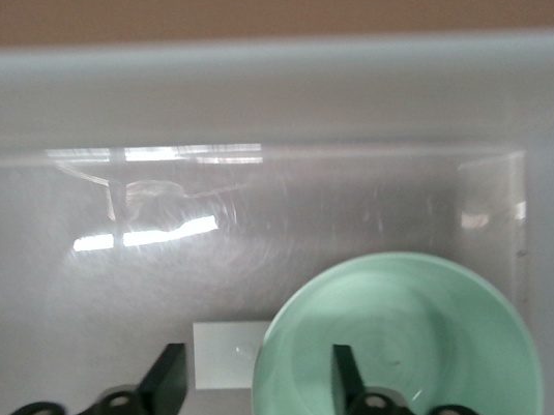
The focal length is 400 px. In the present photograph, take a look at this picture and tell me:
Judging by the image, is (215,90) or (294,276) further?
(294,276)

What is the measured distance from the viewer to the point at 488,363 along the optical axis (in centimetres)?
18.0

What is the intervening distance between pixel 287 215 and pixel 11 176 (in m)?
0.146

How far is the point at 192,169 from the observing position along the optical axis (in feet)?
0.691

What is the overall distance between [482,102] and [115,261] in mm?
186

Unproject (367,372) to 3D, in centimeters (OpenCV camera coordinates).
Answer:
(4.8, 8.7, 20.6)

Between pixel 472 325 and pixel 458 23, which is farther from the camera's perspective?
pixel 458 23

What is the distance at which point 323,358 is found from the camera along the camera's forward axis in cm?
20.7

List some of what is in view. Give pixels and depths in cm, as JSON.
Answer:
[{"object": "mint-green bowl", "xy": [414, 359], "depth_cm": 20.5}]

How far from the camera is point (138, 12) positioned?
214mm

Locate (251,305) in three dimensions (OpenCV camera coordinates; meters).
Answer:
(-0.013, 0.052, 0.208)

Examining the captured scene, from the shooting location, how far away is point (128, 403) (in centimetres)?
11.1

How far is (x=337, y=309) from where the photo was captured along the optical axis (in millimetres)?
207

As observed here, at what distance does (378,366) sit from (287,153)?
12.2cm

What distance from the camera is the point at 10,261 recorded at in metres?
0.211

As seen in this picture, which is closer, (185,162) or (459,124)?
(459,124)

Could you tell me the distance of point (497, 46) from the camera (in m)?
0.107

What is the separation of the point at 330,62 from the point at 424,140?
11.1cm
